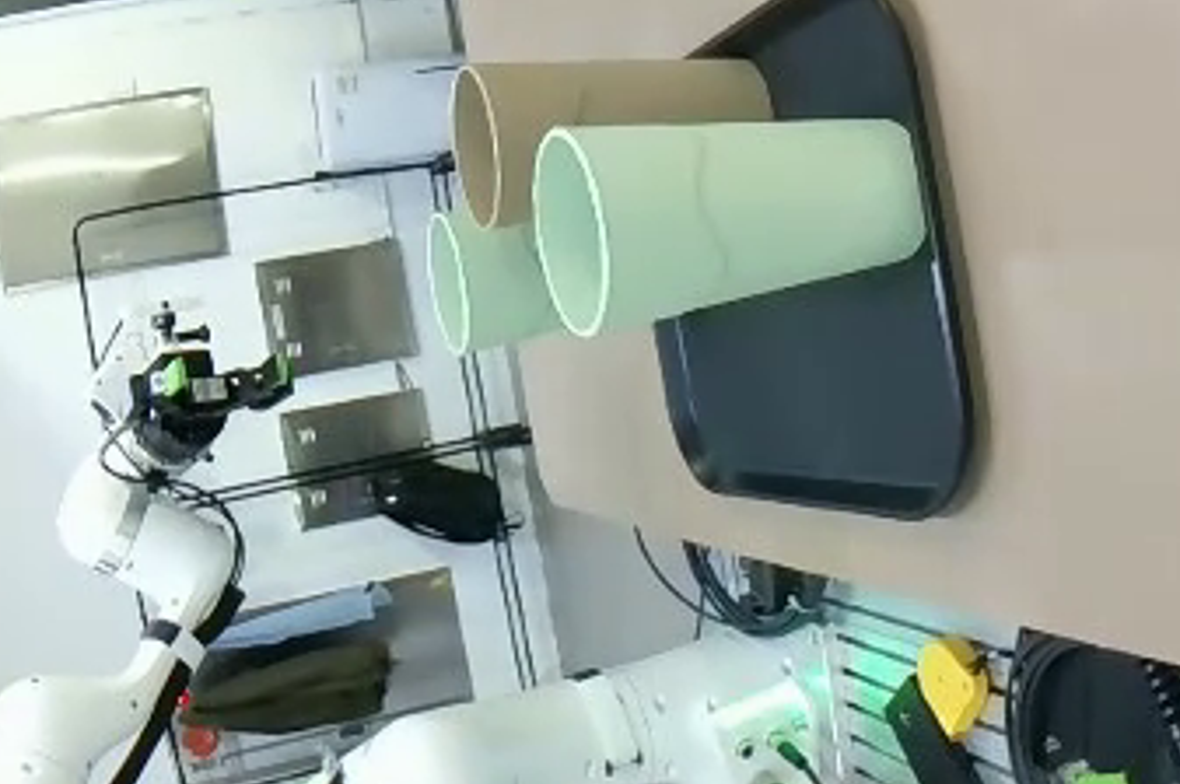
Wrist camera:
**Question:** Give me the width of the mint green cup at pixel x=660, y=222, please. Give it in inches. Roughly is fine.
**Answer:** 3in.

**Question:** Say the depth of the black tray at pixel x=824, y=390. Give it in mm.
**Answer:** 675mm.

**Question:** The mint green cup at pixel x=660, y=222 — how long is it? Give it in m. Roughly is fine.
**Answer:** 0.17m.

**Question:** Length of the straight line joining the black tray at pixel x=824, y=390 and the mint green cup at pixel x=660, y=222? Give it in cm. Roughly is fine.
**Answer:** 21cm.

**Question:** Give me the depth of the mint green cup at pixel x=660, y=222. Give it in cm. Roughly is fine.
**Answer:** 49cm.

